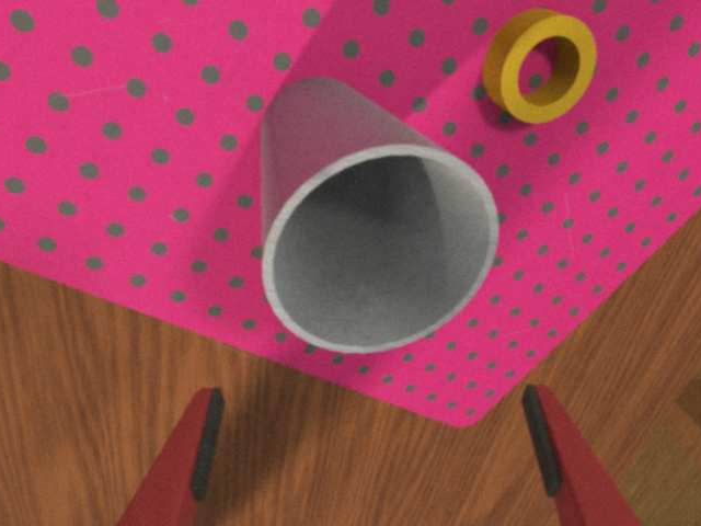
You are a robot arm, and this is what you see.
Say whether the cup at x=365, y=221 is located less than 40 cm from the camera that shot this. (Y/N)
Y
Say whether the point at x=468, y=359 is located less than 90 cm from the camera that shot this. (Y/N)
Y
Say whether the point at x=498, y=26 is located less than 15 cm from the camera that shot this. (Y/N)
N
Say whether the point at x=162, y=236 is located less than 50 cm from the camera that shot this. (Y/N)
Y
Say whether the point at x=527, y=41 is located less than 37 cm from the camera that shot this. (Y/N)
Y
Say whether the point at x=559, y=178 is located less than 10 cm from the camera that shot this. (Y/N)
N
